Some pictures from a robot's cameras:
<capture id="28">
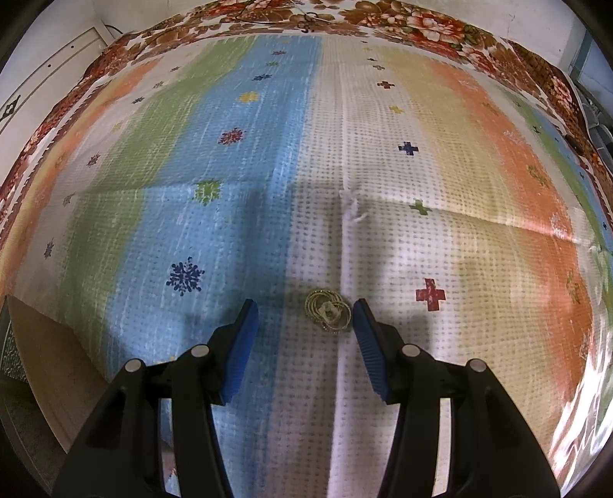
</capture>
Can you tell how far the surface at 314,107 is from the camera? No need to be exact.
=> 0.19m.
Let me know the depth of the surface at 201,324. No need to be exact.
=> 0.11m.
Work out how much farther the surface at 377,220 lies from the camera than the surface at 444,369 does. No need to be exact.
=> 0.07m.
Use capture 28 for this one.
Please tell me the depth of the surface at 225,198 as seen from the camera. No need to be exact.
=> 0.14m.
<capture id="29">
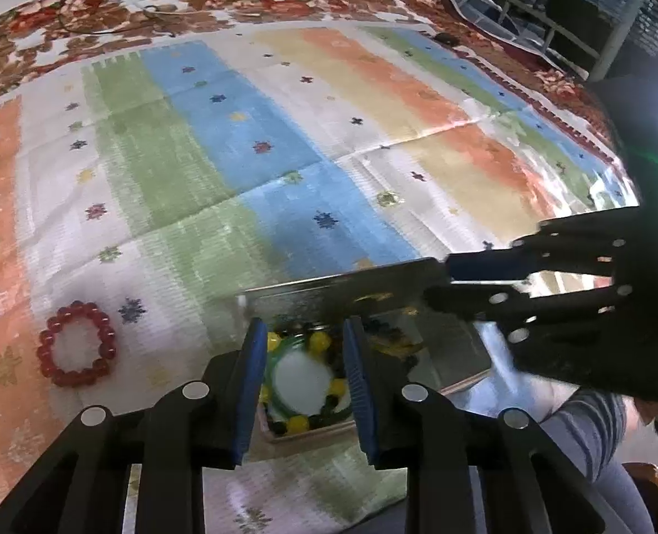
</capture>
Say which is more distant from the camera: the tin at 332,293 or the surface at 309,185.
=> The surface at 309,185.
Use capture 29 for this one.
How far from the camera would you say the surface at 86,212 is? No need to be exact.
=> 0.26m.
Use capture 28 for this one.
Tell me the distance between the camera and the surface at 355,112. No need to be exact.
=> 0.19m.
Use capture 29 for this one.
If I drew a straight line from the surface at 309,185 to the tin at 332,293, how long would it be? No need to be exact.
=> 0.15m.
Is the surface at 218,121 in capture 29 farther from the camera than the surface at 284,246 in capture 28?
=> Yes.
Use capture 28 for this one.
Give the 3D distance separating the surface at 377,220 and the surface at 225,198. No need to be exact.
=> 0.10m.
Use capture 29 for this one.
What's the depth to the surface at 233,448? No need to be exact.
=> 0.07m.
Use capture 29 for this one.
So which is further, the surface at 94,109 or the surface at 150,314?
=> The surface at 94,109.
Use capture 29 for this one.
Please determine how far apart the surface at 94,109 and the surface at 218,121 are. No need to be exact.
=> 0.19m.
